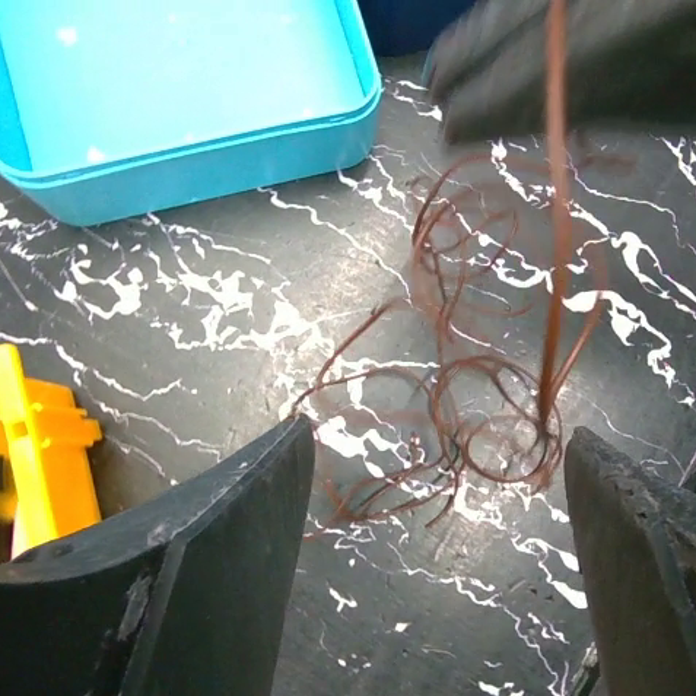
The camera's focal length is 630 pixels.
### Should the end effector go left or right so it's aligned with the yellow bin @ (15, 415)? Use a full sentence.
Relative to my fingers, the yellow bin @ (15, 415) is on my left.

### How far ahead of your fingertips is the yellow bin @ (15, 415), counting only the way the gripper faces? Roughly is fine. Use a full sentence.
Only counting the approach direction, the yellow bin @ (15, 415) is forward of the fingertip plane by 6 cm.

